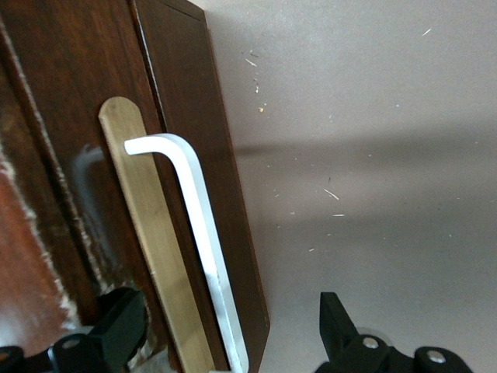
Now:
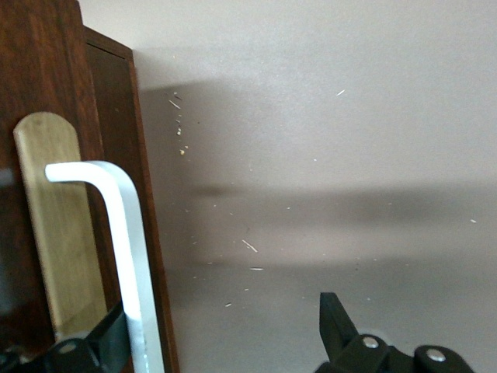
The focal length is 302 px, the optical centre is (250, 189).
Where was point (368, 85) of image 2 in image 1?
[459, 18]
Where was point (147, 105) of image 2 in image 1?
[223, 66]
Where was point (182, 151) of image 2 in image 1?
[261, 109]
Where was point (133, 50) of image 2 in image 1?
[204, 11]
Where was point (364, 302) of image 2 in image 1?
[446, 239]
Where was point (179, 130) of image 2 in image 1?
[257, 88]
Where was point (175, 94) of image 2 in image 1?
[250, 52]
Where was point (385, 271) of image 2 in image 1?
[469, 209]
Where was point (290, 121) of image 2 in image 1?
[371, 68]
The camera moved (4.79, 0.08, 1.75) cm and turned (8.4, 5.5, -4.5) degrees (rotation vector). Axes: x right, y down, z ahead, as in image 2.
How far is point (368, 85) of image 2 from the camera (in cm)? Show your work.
In image 1: (459, 18)
Lens distortion: small
Without the rotation = (459, 18) rotated by (-8.4, -5.5, 4.5) degrees = (417, 94)
Disparity in x = 417 − 368 = 49 px
Pixels from centre = 417 − 250 = 167 px
Depth = (focal length × move right − pixels from centre × move ahead) / disparity = (302 × 4.79 − 167 × 1.75) / 49 = (1446.58 − 292.25) / 49 = 1154.33 / 49 = 23.6 cm
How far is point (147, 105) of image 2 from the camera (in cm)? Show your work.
In image 1: (223, 66)
Lens distortion: small
Without the rotation = (223, 66) rotated by (-8.4, -5.5, 4.5) degrees = (203, 111)
Disparity in x = 203 − 147 = 56 px
Pixels from centre = 203 − 250 = -47 px
Depth = (focal length × move right − pixels from centre × move ahead) / disparity = (302 × 4.79 − (-47) × 1.75) / 56 = (1446.58 − (-82.25)) / 56 = 1528.83 / 56 = 27.3 cm
